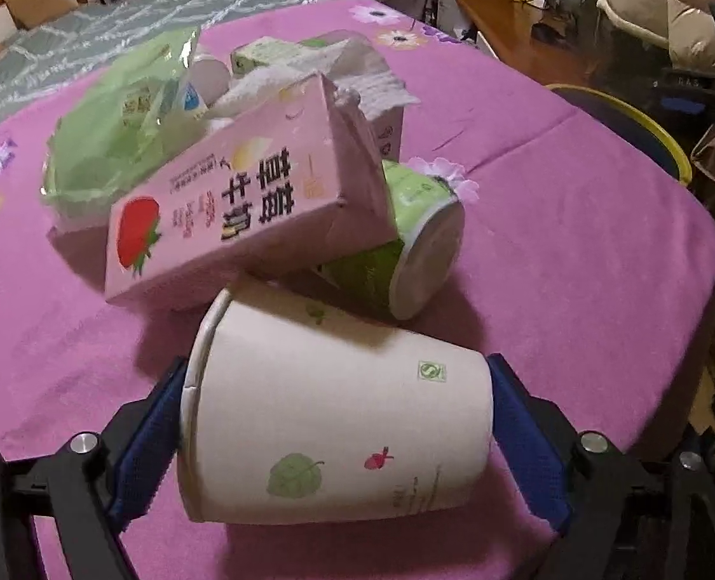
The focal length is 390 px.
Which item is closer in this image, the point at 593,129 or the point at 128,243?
the point at 128,243

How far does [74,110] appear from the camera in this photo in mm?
181

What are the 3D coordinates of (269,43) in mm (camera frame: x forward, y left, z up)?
(207, 54, 155)

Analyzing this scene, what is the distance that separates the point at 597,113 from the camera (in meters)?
0.449

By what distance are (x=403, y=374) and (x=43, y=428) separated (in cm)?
17.1

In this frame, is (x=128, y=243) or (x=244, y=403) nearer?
(x=244, y=403)

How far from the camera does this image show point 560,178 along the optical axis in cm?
23.9

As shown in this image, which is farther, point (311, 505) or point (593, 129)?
point (593, 129)

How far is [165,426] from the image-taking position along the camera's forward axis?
0.275 feet

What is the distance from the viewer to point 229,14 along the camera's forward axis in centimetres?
105.6

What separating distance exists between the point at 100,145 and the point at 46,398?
134 millimetres

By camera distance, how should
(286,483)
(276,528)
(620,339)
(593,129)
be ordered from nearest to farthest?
1. (286,483)
2. (276,528)
3. (620,339)
4. (593,129)

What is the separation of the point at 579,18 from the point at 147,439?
117.3 cm

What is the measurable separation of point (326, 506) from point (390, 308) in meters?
0.077

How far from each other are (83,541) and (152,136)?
0.561 feet

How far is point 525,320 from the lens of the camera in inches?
6.90

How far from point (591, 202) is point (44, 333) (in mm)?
346

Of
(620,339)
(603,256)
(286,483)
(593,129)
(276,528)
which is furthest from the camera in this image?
(593,129)

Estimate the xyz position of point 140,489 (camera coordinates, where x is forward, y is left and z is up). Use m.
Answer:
(0.067, 0.046, -0.045)

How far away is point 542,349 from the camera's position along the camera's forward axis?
0.166m

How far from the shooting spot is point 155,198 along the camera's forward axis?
136 millimetres

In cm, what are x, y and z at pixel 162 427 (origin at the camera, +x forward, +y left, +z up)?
(8.3, 4.7, -3.4)

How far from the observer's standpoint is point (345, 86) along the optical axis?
162 millimetres
